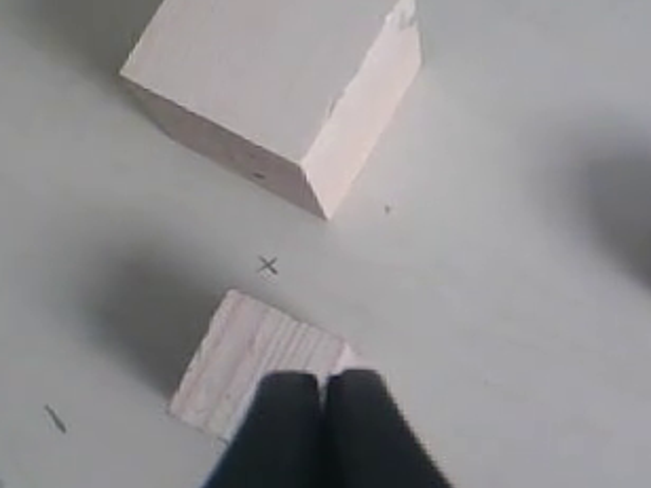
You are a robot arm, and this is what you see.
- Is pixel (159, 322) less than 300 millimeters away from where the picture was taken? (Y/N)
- N
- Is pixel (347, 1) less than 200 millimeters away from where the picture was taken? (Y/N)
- N
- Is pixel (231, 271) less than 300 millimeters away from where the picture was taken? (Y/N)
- N
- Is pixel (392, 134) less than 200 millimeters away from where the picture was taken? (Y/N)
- N
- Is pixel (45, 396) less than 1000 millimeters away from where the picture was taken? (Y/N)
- Y
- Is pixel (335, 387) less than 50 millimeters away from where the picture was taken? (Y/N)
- N
